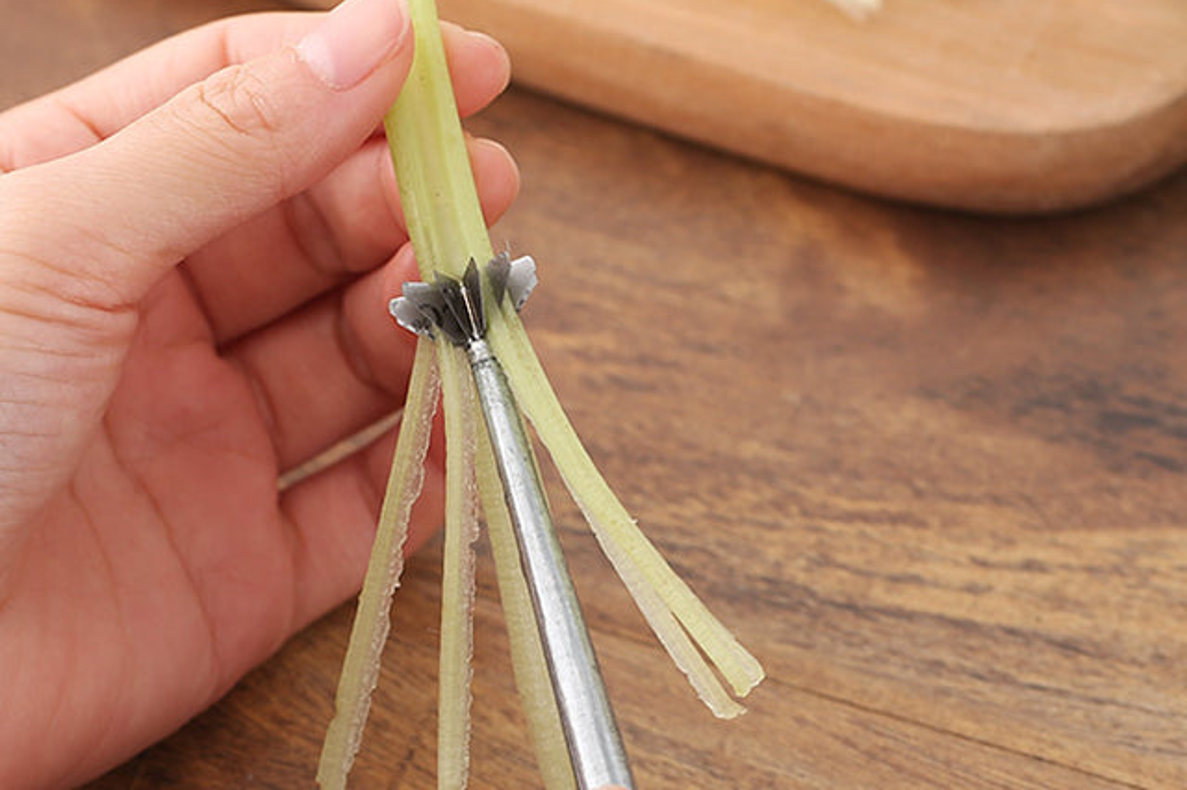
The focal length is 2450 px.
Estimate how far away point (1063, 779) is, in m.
0.38
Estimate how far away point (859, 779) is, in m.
0.38
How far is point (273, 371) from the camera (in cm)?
42.3
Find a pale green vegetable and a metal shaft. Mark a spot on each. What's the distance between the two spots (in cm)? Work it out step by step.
Pale green vegetable: at (436, 366), depth ≈ 37.2 cm
Metal shaft: at (551, 586), depth ≈ 34.0 cm
Gap across the image ≈ 3.5 cm
Depth gap = 37.2 - 34.0 = 3.2 cm
Total distance = √(gap across the image² + depth gap²) = √(3.5² + 3.2²) = 4.7 cm
